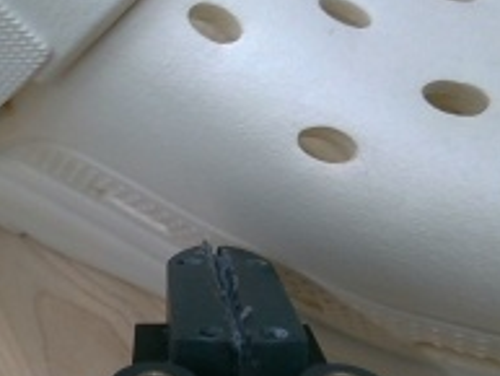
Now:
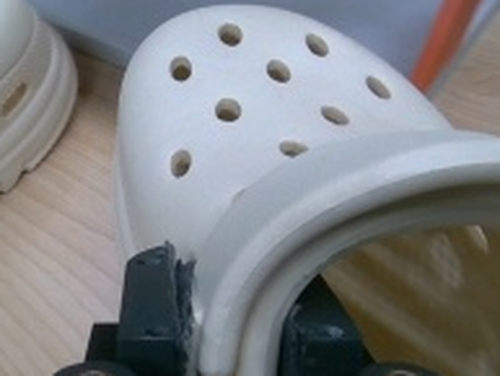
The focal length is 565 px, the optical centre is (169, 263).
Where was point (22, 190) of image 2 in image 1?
hidden
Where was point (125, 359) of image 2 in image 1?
on the gripper
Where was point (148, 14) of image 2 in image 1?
out of view
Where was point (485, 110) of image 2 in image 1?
out of view
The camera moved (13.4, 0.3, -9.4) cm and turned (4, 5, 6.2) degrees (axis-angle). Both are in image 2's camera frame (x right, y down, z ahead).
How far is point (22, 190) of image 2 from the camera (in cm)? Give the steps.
In image 1: hidden, so can't triangulate
Depth by eye ≈ 26.3 cm
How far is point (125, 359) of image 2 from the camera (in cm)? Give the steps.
In image 1: it moves with the camera, so can't triangulate
Depth by eye ≈ 7.6 cm
